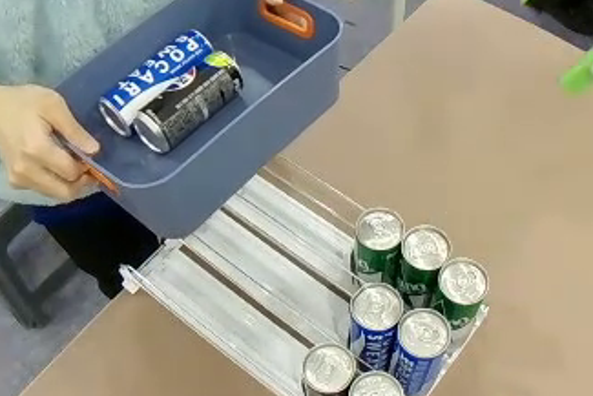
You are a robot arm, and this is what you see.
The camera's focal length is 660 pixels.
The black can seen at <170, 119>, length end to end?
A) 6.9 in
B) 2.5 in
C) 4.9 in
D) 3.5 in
C
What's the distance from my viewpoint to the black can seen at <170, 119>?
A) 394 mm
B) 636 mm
B
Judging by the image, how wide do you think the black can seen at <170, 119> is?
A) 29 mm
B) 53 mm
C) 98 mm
B
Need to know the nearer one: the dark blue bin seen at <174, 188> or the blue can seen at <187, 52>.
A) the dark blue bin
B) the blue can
A
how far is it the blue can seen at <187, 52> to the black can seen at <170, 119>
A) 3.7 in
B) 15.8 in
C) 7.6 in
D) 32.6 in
A
